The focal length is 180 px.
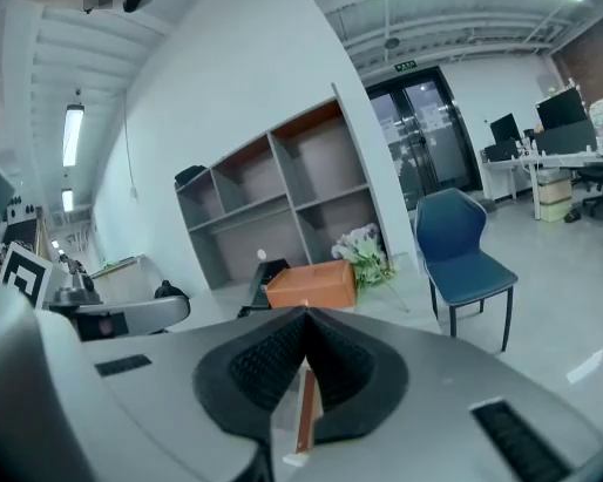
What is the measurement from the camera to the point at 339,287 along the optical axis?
0.433m

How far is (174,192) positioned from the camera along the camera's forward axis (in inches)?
38.99

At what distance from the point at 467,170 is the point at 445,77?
5.703ft

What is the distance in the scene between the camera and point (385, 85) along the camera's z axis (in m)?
2.250

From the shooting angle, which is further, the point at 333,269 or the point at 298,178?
the point at 298,178

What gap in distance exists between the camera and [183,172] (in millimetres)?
751

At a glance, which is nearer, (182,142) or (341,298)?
(341,298)

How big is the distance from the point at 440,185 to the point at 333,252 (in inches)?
125.68

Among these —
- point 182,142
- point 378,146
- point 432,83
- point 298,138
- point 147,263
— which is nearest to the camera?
point 378,146

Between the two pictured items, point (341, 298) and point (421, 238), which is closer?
point (341, 298)

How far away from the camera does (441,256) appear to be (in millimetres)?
903

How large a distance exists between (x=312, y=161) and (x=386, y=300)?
53.6 cm

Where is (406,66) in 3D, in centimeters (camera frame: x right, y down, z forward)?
(149.1, -241.8, 152.1)

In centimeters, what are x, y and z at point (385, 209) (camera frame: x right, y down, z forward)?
(29.7, -10.7, 57.7)

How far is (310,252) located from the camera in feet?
2.017

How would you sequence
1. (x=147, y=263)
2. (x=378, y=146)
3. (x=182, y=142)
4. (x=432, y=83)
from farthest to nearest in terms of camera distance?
(x=432, y=83) → (x=147, y=263) → (x=182, y=142) → (x=378, y=146)

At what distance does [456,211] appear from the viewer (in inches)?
32.68

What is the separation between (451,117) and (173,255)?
4321 mm

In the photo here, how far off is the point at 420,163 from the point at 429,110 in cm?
100.2

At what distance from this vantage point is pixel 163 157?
95.3cm

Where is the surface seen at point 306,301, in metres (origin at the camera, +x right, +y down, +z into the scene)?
(0.014, 0.167, 0.476)

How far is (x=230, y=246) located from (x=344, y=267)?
660mm

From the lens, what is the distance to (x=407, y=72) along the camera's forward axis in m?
1.958
